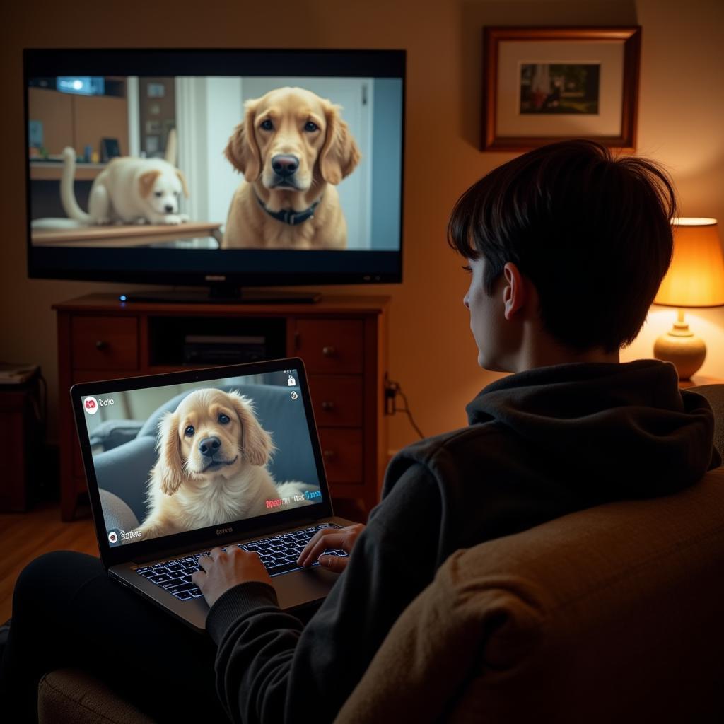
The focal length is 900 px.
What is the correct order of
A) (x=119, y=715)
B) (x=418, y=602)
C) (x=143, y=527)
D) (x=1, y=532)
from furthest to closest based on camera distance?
1. (x=1, y=532)
2. (x=143, y=527)
3. (x=119, y=715)
4. (x=418, y=602)

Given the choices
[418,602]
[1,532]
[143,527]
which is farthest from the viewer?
[1,532]

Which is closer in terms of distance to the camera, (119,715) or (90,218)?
(119,715)

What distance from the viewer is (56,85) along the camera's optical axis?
327 centimetres

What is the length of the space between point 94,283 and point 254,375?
2.33 meters

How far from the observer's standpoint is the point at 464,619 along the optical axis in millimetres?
610

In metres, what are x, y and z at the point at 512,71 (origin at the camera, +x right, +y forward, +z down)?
(0.57, 3.41, -1.10)

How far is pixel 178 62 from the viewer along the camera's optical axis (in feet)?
10.6

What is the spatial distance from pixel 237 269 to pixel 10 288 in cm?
104

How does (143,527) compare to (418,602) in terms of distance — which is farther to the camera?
(143,527)

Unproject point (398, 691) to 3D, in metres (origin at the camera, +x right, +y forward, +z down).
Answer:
(0.03, 0.65, 0.24)

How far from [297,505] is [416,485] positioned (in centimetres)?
76

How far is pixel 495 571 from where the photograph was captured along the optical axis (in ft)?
2.10

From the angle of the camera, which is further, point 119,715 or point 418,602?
point 119,715

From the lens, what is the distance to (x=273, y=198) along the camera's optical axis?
3.29 meters

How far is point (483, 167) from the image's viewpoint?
11.5ft

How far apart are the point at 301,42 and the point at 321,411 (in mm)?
1439

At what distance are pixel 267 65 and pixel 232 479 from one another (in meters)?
2.16

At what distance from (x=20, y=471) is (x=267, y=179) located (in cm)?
140

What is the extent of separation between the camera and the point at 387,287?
3.61 m

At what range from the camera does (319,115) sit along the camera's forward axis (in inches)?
127

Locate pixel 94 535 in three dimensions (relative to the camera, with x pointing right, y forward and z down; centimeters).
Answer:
(-93, 313, 60)

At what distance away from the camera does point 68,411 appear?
10.5ft
